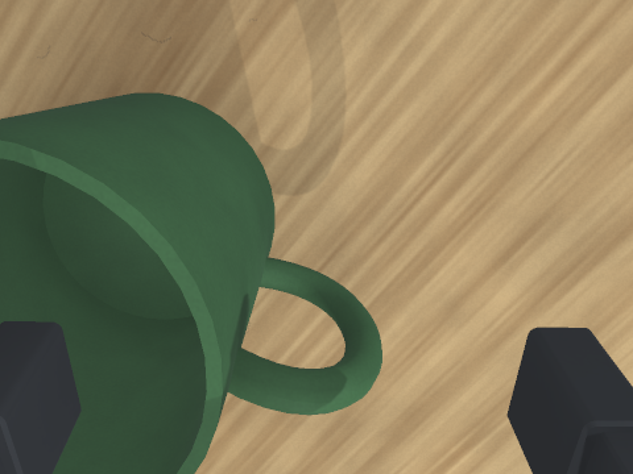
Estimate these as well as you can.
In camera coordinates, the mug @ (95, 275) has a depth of 20.4 cm.
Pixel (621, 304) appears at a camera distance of 20.7 cm.
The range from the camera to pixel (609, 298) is 20.6 cm.
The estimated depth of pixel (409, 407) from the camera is 22.3 cm.
